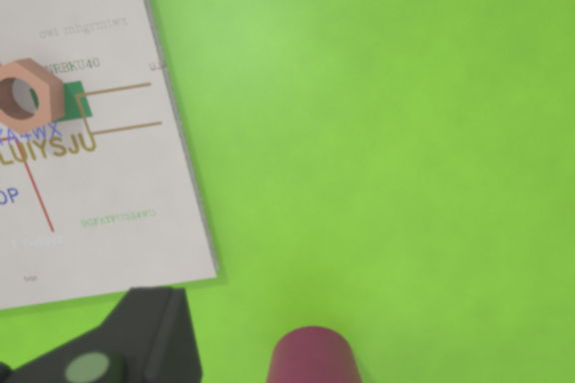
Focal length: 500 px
Along the gripper's forward direction, how far do the fingertips have left to the nut?
A: 49 mm B: 70 mm C: 145 mm D: 101 mm

C

Should the jaws be shifted right to match up with the nut?
A: No B: Yes

A

Please estimate the fingertips' distance from point 79,151.
A: 142 mm B: 208 mm

B

